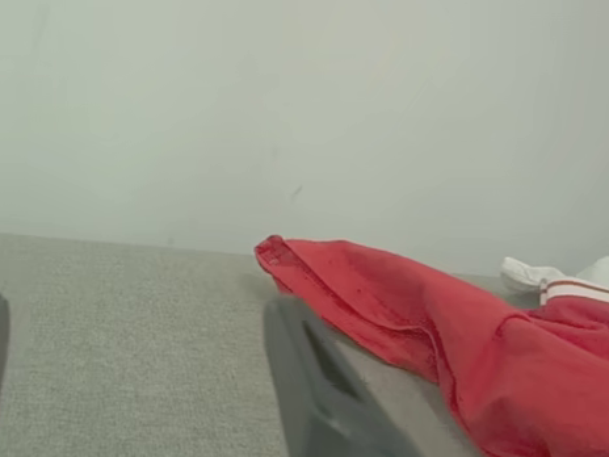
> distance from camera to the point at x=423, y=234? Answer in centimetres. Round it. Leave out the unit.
73
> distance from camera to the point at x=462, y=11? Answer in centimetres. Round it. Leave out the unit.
64
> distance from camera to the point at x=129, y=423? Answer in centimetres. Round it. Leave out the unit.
26
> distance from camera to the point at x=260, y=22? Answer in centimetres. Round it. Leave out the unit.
58
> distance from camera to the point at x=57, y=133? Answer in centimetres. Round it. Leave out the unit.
56
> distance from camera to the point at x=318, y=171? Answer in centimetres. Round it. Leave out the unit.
66
